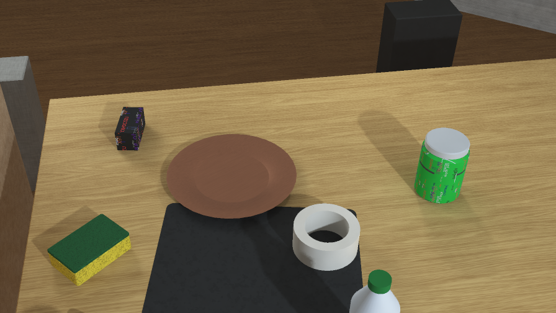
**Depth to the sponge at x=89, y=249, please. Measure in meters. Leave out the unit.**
1.07

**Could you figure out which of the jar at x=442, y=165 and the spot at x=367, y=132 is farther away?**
spot at x=367, y=132

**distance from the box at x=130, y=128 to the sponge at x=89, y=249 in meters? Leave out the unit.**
0.32

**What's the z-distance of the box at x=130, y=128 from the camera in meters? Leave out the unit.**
1.32

